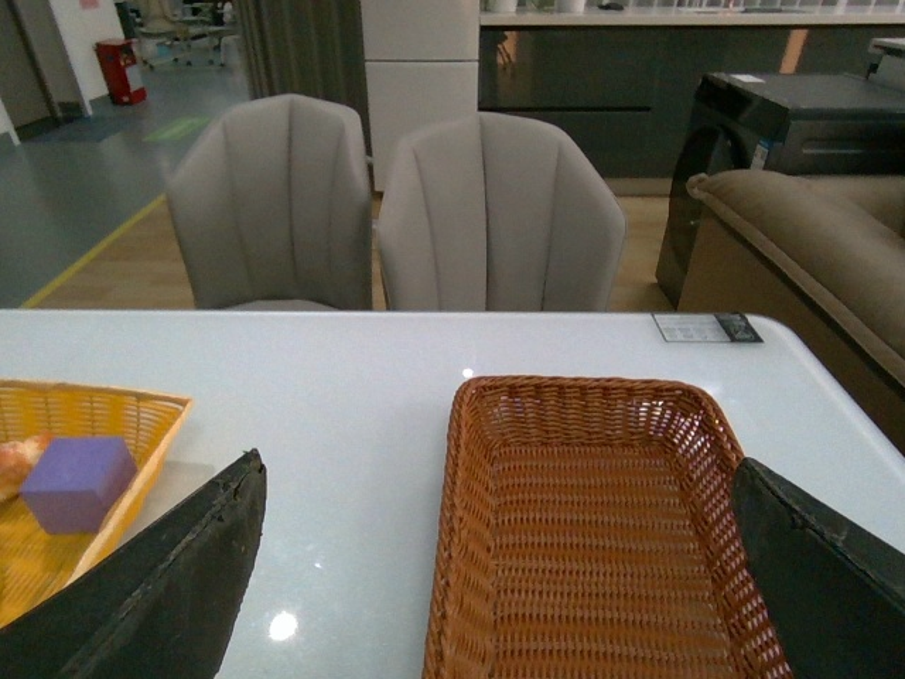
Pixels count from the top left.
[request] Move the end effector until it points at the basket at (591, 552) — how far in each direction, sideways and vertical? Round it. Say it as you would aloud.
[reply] eleven centimetres right, thirty-two centimetres down
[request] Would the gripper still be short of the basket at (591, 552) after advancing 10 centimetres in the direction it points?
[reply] yep
